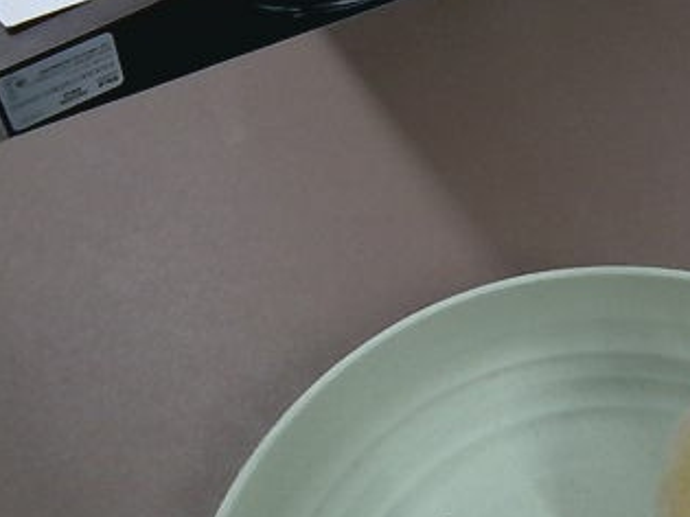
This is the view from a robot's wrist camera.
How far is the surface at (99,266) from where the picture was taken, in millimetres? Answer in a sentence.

The range from the camera to the surface at (99,266) is 314 mm.

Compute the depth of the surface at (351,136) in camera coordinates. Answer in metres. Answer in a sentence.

The distance between the lens and the surface at (351,136) is 0.342 m.

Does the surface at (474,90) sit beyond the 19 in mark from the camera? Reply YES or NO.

NO

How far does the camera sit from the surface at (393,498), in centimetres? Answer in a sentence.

The depth of the surface at (393,498) is 26.2 cm.

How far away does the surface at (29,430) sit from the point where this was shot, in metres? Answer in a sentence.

Seen from the camera, the surface at (29,430) lies at a depth of 0.284 m.

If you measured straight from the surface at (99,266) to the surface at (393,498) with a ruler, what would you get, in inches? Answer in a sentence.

Measured in 3D, the distance from the surface at (99,266) to the surface at (393,498) is 4.6 in.

